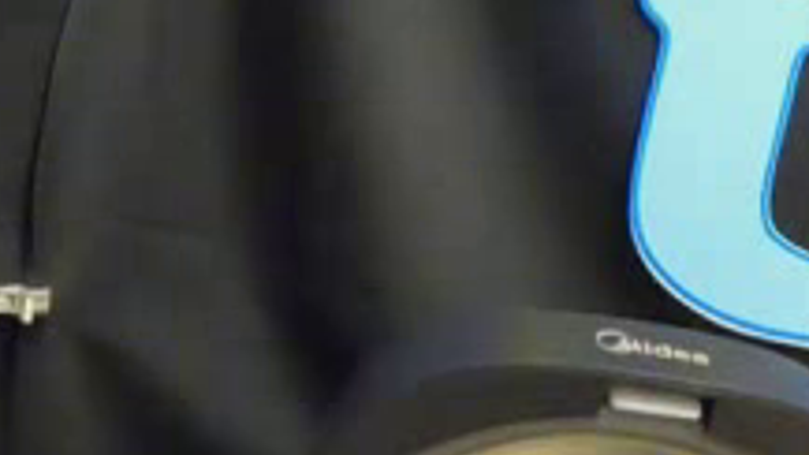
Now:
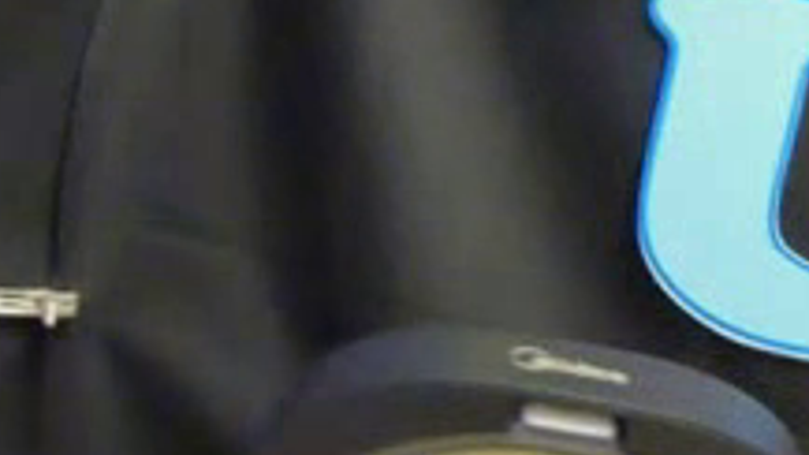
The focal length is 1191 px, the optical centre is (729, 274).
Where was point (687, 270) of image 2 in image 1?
[680, 258]
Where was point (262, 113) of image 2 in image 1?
[241, 104]
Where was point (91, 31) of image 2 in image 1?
[65, 20]
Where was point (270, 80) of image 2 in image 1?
[249, 69]
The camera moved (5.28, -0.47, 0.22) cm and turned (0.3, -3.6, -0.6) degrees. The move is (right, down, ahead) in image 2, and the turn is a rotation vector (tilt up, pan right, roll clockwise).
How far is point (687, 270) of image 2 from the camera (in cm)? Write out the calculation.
Same point in image 1: (680, 258)
Lens distortion: small
Corrected for the turn = (680, 258) rotated by (-0.3, 3.6, 0.6) degrees = (755, 264)
Disparity in x = 755 - 687 = 68 px
Pixels from centre = 755 - 729 = 26 px
Depth = (focal length * move right - pixels from centre * move ahead) / disparity = (1191 * 5.28 - 26 * 0.22) / 68 = (6288.48 - 5.72) / 68 = 6282.76 / 68 = 92.4 cm
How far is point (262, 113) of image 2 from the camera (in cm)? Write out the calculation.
Same point in image 1: (241, 104)
Lens distortion: too large to triangulate
Estimated depth ~ 99.3 cm
